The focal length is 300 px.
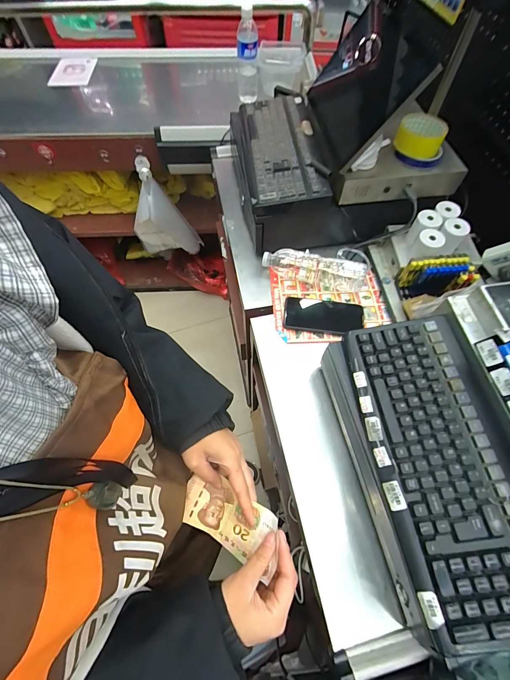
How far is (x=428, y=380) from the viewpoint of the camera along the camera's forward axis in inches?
17.02

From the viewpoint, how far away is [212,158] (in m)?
0.908

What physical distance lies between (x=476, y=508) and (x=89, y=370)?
451 mm

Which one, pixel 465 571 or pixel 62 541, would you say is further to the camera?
pixel 465 571

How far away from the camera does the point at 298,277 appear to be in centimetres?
67.7

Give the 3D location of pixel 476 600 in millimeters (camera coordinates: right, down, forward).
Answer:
(239, 281, 328)

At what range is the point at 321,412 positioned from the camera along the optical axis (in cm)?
56.5

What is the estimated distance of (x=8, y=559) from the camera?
17.3cm

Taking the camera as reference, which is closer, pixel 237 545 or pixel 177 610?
pixel 177 610

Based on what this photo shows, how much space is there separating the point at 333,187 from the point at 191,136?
60.3cm

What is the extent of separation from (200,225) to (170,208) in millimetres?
165

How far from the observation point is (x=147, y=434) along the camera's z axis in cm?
31.5

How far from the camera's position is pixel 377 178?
1.882 feet

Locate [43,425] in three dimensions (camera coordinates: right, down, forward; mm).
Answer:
(-142, 57, 204)

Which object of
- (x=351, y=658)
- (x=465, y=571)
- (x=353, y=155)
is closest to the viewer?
(x=465, y=571)

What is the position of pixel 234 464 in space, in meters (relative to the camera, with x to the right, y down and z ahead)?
(-0.024, 0.143, 0.349)

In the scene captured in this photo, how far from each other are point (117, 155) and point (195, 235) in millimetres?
402

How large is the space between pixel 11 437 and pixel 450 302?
542 mm

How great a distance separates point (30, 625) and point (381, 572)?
1.496 ft

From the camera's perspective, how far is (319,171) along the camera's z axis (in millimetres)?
611

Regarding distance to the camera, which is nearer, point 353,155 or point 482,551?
point 482,551

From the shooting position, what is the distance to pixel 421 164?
0.579 metres

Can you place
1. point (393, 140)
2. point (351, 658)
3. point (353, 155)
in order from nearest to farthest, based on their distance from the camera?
point (351, 658) → point (353, 155) → point (393, 140)
